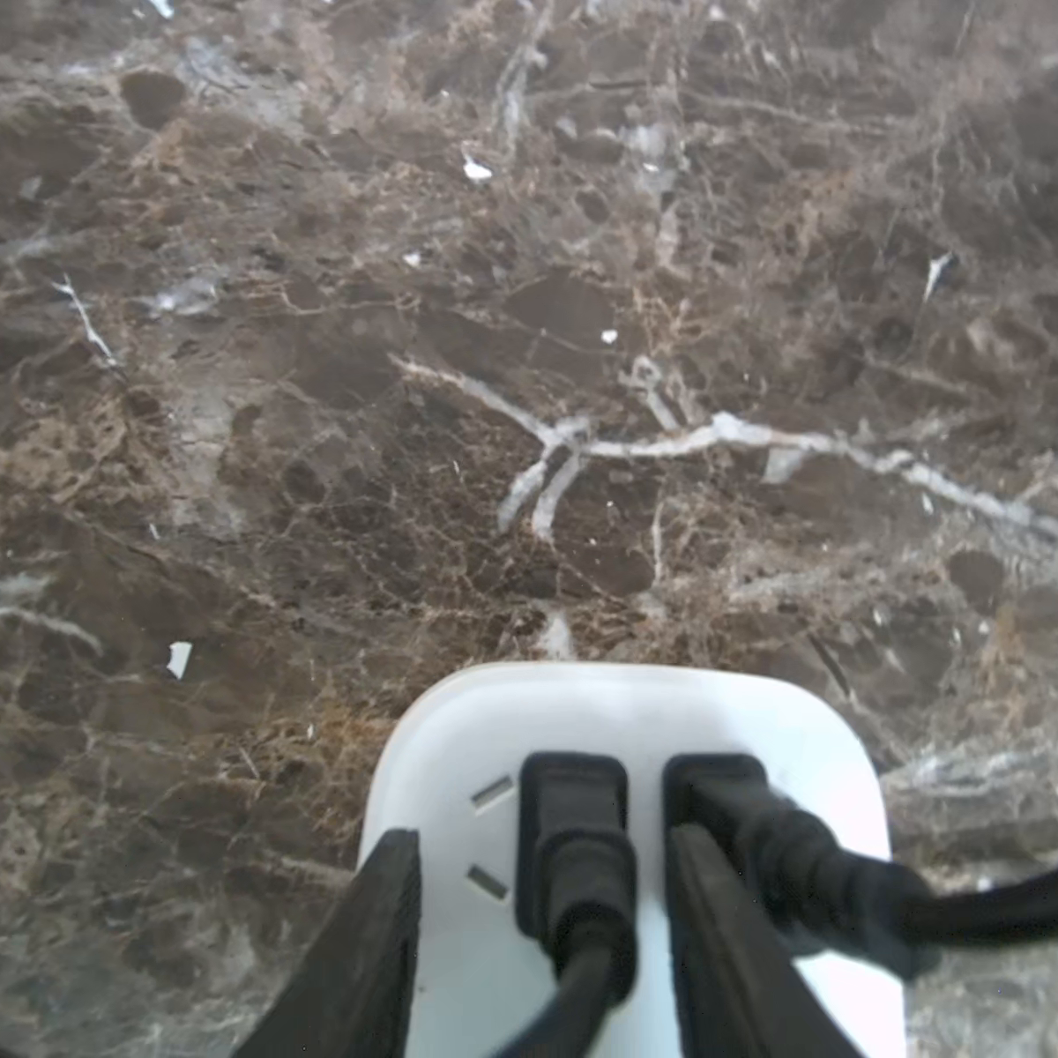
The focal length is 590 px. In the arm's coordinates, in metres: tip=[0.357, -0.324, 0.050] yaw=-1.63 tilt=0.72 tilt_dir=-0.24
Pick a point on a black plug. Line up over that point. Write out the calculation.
Black plug: at (574, 875)
Spot straight below the gripper: (541, 862)
Gap right in the image ≈ 0.002 m
Gap up in the image ≈ 0.002 m
Image right, in the arm's axes = (cos(yaw), sin(yaw)) = (cos(-1.63), sin(-1.63)) = (-0.059, -0.998)
Image up, in the arm's axes = (-sin(yaw), cos(yaw)) = (0.998, -0.059)
Move = gap right · image right + gap up · image up = 0.002 · (-0.059, -0.998) + 0.002 · (0.998, -0.059) = (0.002, -0.002) m
Target = tip + move = (0.357, -0.324) + (0.002, -0.002) = (0.359, -0.326) m
Length of the move = √(0.002² + (-0.002)²) = 0.003 m
Lined up before moving (within 0.02 m)? 0.003 < 0.02, so yes
